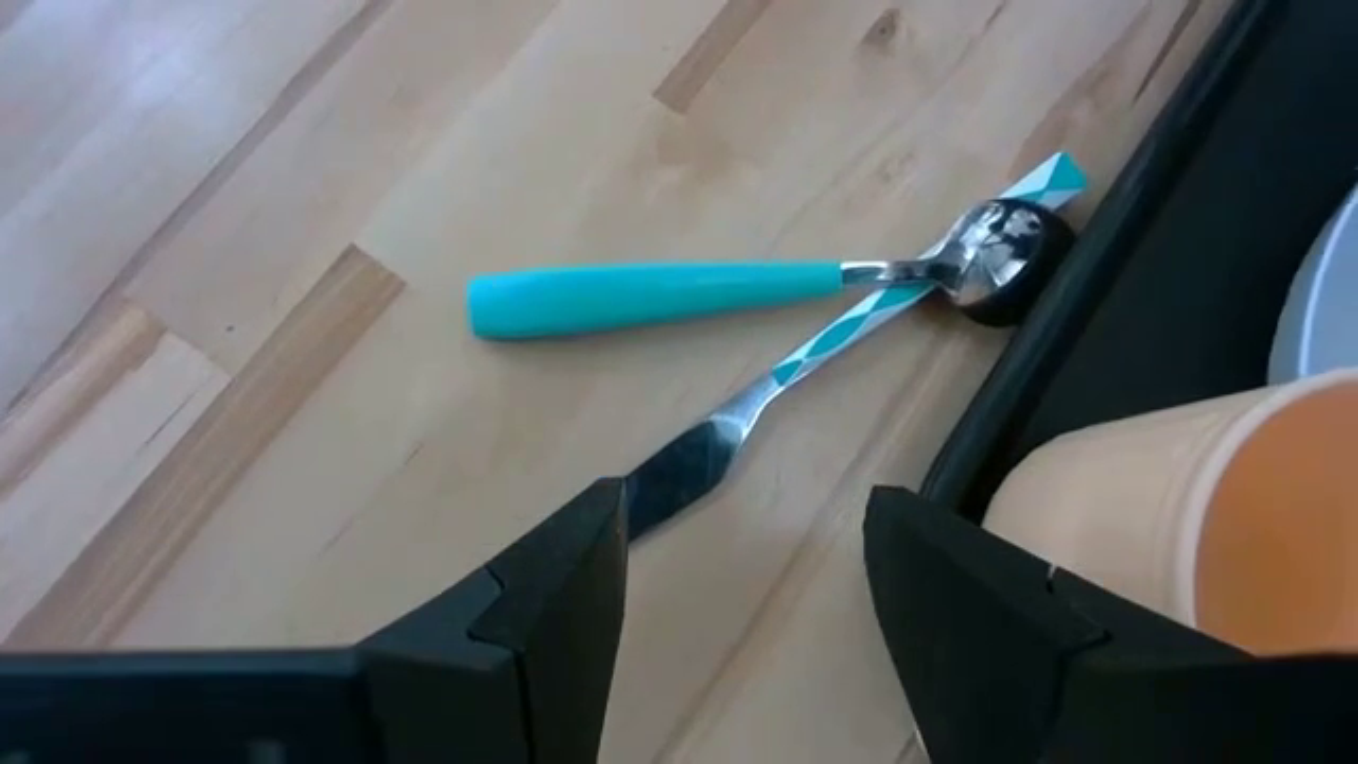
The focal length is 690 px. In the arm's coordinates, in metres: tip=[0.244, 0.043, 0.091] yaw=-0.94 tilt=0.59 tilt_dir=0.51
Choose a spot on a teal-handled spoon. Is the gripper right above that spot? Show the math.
Teal-handled spoon: at (660, 298)
Where the gripper would land: (694, 529)
Error right in the picture ≈ -0.011 m
Error up in the picture ≈ 0.066 m
Picture right, in the arm's axes = (cos(yaw), sin(yaw)) = (cos(-0.94), sin(-0.94)) = (0.590, -0.808)
Picture up, in the arm's axes = (-sin(yaw), cos(yaw)) = (0.808, 0.590)
Move = error right × picture right + error up × picture up = -0.011 × (0.590, -0.808) + 0.066 × (0.808, 0.590) = (0.047, 0.048) m
New position = tip + move = (0.244, 0.043) + (0.047, 0.048) = (0.291, 0.091) m
Length of the move = √(0.047² + 0.048²) = 0.067 m
Lined up (within 0.02 m)? 0.067 ≥ 0.02, so no
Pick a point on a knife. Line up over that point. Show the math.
Knife: at (722, 433)
Where the gripper would land: (694, 529)
Error right in the picture ≈ 0.009 m
Error up in the picture ≈ 0.027 m
Picture right, in the arm's axes = (cos(yaw), sin(yaw)) = (cos(-0.94), sin(-0.94)) = (0.590, -0.808)
Picture up, in the arm's axes = (-sin(yaw), cos(yaw)) = (0.808, 0.590)
Move = error right × picture right + error up × picture up = 0.009 × (0.590, -0.808) + 0.027 × (0.808, 0.590) = (0.027, 0.009) m
New position = tip + move = (0.244, 0.043) + (0.027, 0.009) = (0.271, 0.052) m
Length of the move = √(0.027² + 0.009²) = 0.028 m
Lined up before moving (within 0.02 m)? 0.028 ≥ 0.02, so no
